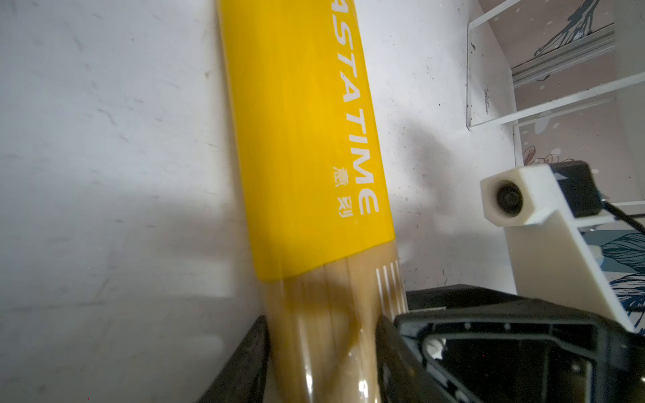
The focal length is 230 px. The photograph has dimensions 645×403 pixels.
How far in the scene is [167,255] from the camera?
79 mm

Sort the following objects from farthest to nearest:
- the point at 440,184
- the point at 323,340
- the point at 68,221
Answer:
1. the point at 440,184
2. the point at 323,340
3. the point at 68,221

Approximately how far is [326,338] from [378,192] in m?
0.070

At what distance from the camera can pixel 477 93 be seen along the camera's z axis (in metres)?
0.372

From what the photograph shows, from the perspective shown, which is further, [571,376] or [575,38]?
[575,38]

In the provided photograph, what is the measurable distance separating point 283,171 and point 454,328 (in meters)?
0.100

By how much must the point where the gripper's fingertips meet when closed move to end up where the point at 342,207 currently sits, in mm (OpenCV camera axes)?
(10, -46, 9)

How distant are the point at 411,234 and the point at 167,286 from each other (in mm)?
164

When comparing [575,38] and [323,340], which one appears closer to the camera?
[323,340]

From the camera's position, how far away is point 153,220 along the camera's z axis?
0.077 m

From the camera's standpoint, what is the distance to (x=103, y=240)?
0.225 feet

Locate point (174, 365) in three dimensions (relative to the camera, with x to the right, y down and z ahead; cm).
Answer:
(-5.0, 5.4, 7.7)

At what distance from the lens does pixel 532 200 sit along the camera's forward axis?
4.94 inches

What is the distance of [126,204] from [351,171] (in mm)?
87

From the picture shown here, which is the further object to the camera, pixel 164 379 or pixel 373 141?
pixel 373 141

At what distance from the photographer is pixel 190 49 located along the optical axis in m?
0.091

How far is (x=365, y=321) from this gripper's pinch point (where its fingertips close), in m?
0.022

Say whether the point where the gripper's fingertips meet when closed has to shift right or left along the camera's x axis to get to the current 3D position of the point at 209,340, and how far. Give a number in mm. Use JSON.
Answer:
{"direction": "left", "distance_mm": 41}

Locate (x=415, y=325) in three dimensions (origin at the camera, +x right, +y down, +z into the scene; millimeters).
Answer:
(42, 54, 102)

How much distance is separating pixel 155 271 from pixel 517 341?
0.155 metres

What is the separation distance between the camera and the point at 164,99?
83 mm

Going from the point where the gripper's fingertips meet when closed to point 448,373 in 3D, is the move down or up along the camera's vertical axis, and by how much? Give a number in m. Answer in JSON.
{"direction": "down", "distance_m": 0.020}

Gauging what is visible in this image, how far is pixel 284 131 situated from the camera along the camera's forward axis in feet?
0.298

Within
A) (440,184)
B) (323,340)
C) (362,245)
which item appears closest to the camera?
(323,340)

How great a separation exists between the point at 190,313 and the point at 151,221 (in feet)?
0.110

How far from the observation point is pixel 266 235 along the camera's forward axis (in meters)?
0.086

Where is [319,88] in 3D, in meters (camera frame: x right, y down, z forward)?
(-0.001, -0.047, 0.105)
